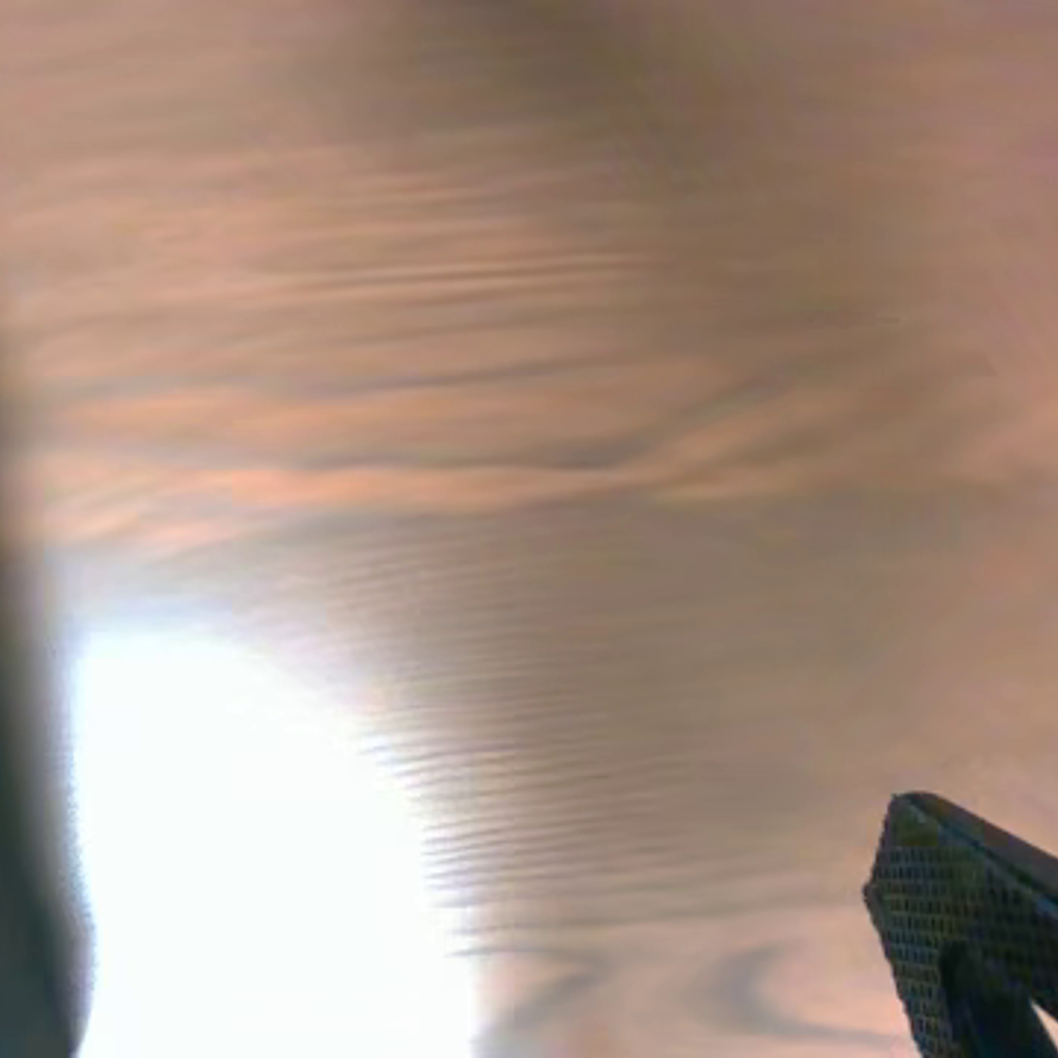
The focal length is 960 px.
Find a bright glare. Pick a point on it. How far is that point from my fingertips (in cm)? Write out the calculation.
Where the fingertips would meet: pixel (409, 875), depth ≈ 9.5 cm
Bright glare: pixel (248, 836), depth ≈ 34.7 cm
Forward = object depth - fingertip depth = 34.7 - 9.5 = 25.2 cm
Right of the fingertips ≈ -5.9 cm
Down from the fingertips ≈ 7.9 cm
Total distance = sqrt(forward^2 + right^2 + down^2) = sqrt(25.2^2 + (-5.9)^2 + 7.9^2) = 27.1 cm
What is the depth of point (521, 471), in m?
0.346
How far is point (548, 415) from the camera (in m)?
0.345
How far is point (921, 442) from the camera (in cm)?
36.4
